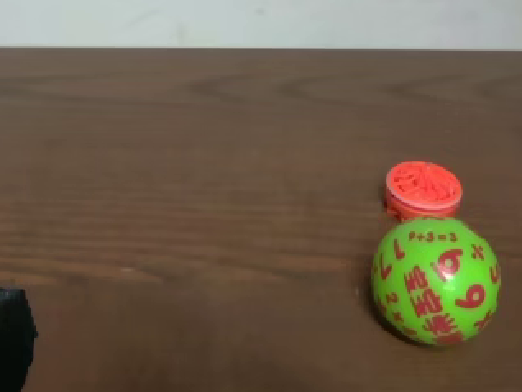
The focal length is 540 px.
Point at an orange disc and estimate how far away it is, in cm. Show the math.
Pixel: (424, 187)
Edge pixels: (386, 190), (462, 190)
Size in the image = 462 - 386 = 76 px
True size: about 5.2 cm
Depth = focal length * true size / size in the image = 540 * 5.2 / 76 = 36.9 cm
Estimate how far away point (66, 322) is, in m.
0.295
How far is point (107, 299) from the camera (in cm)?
31.0
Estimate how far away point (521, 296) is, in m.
0.319
